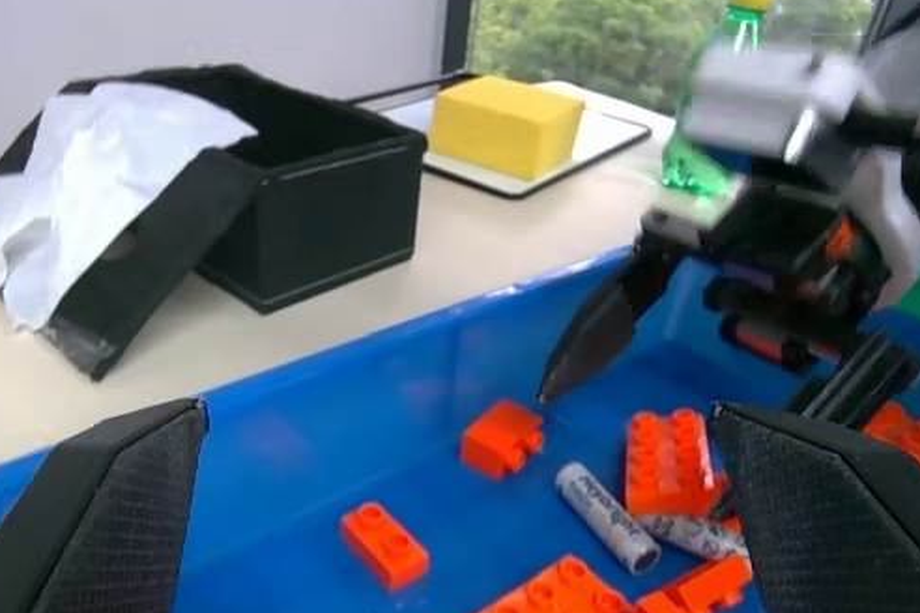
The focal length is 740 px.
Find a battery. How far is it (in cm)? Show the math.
Pixel: (593, 503)
Edges: (562, 469), (651, 565)
Size in pixels = √((651 - 562)² + (565 - 469)²) = 131 px
Actual size ≈ 4.9 cm
Depth = focal length × actual size / size in pixels = 740 × 4.9 / 131 = 27.7 cm
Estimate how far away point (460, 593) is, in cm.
24.6
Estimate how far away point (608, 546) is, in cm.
26.2
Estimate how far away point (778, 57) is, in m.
0.181
